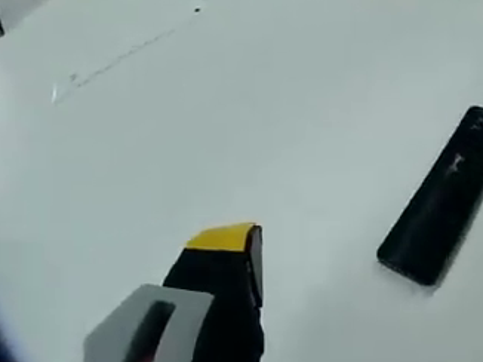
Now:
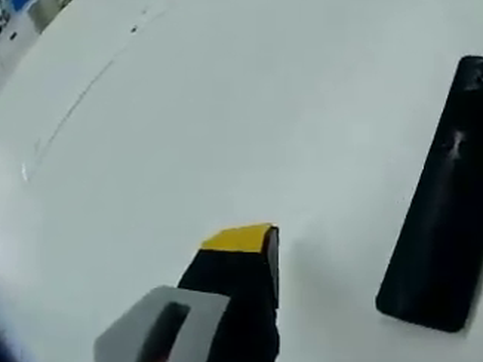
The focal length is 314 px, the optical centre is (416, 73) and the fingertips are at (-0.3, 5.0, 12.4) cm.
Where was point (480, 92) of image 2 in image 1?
[479, 132]
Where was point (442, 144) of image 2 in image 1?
[445, 161]
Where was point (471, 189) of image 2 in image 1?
[459, 194]
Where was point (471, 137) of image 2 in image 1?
[466, 160]
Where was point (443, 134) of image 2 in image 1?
[447, 154]
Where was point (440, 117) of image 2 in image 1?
[447, 143]
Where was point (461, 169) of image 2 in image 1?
[454, 181]
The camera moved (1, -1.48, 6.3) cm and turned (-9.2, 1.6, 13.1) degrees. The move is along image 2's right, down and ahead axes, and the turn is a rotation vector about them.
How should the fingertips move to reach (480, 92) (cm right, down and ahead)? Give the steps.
In image 1: (479, 132)
Lens distortion: small
Without the rotation = (479, 132) rotated by (9.2, -1.6, -13.1) degrees = (475, 67)
Shift in y = 67 − 92 = -25 px
Pixels from centre = 67 − 73 = -6 px
Depth = (focal length × move down − pixels from centre × move ahead) ÷ shift = (314 × (-1.48) − (-6) × 6.3) ÷ (-25) = (-464.72 − (-37.8)) ÷ (-25) = -426.92 ÷ (-25) = 17.1 cm
Right of the camera = (x − centre x) × depth ÷ focal length = (480 − 416) × 17.1 ÷ 314 = 3.5 cm
Down from the camera = (y − centre y) × depth ÷ focal length = (92 − 73) × 17.1 ÷ 314 = 1.0 cm
From the fingertips = (right, down, depth) − fingertips = (3.5, 1.0, 17.1) − (-0.3, 5.0, 12.4) = (3.8, -4.0, 4.7) cm
Is that point where the fingertips would close? no
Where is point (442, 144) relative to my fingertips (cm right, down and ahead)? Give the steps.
In image 1: (445, 161)
Lens distortion: small
Without the rotation = (445, 161) rotated by (9.2, -1.6, -13.1) degrees = (448, 101)
Shift in y = 101 − 144 = -43 px
Pixels from centre = 101 − 73 = 28 px
Depth = (focal length × move down − pixels from centre × move ahead) ÷ shift = (314 × (-1.48) − 28 × 6.3) ÷ (-43) = (-464.72 − 176.4) ÷ (-43) = -641.12 ÷ (-43) = 14.9 cm
Right of the camera = (x − centre x) × depth ÷ focal length = (442 − 416) × 14.9 ÷ 314 = 1.2 cm
Down from the camera = (y − centre y) × depth ÷ focal length = (144 − 73) × 14.9 ÷ 314 = 3.4 cm
From the fingertips = (right, down, depth) − fingertips = (1.2, 3.4, 14.9) − (-0.3, 5.0, 12.4) = (1.5, -1.6, 2.5) cm
Is that point where the fingertips would close? no
